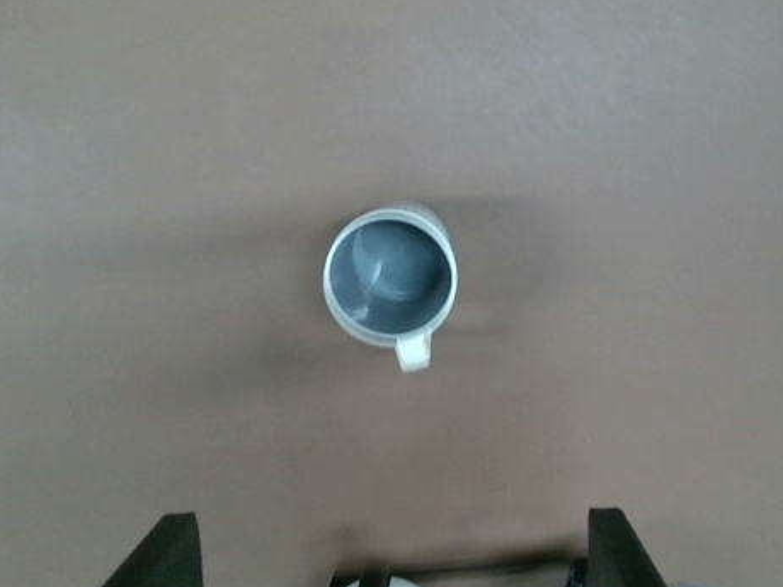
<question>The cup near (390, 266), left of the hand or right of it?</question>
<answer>The answer is left.</answer>
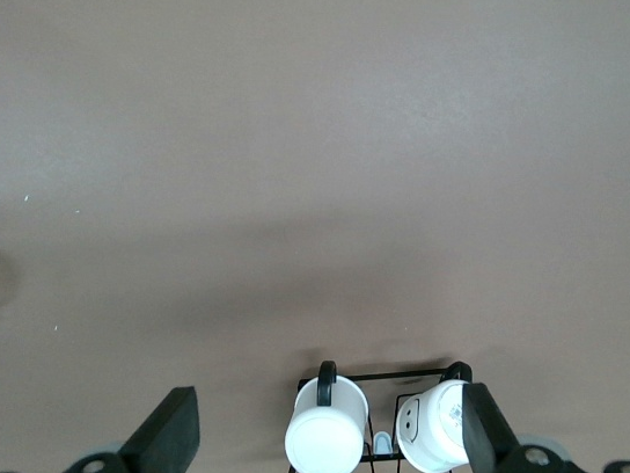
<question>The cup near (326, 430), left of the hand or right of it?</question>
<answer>The answer is left.</answer>
